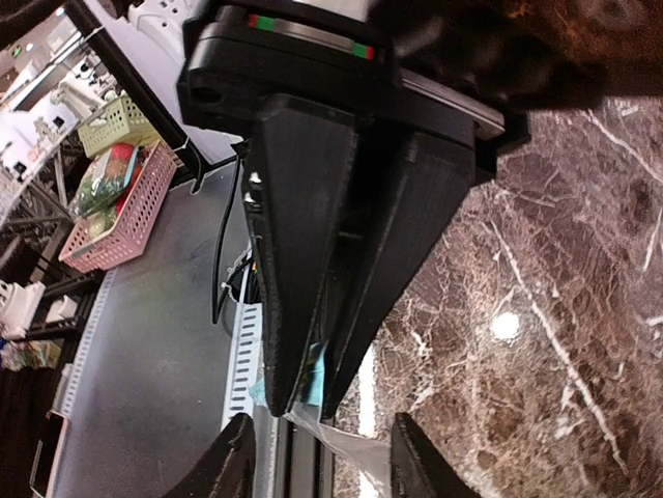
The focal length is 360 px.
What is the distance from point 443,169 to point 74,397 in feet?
2.097

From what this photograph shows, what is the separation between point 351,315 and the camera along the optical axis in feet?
0.272

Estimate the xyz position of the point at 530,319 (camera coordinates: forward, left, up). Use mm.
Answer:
(275, -186, -61)

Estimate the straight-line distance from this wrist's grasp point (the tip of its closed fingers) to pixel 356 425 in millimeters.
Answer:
220

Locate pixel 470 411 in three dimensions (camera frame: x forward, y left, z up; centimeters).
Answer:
(25.3, -12.2, -13.2)

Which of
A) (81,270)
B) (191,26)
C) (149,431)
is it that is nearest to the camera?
(191,26)

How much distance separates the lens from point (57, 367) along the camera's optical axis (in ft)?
1.721

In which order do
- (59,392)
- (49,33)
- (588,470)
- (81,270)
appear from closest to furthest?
1. (588,470)
2. (59,392)
3. (81,270)
4. (49,33)

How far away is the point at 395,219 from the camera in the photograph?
78 mm

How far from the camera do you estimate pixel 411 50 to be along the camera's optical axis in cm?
7.5

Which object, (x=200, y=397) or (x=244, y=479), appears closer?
(x=244, y=479)

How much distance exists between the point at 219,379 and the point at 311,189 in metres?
0.357

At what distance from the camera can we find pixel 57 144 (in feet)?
8.935

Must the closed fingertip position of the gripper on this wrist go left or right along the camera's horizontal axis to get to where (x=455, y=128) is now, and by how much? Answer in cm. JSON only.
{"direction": "right", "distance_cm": 3.2}

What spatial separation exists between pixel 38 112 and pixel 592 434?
4.215m

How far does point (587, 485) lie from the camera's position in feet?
0.567

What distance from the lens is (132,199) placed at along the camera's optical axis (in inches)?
23.48

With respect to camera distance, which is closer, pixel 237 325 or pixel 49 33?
pixel 237 325

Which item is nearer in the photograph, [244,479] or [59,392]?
[244,479]

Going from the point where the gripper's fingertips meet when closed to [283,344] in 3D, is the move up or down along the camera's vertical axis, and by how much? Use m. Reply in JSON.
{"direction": "up", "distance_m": 0.030}

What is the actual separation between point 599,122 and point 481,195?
0.730 ft

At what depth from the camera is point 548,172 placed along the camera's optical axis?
35.4 cm

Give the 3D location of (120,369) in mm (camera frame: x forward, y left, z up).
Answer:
(449, 299, -178)

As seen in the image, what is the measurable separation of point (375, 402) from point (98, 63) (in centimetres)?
87.9

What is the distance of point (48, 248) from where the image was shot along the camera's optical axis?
2535 mm

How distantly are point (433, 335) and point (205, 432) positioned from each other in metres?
0.258

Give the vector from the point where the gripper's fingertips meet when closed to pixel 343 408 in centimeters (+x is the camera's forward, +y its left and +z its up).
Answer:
(20.7, -1.9, -9.1)
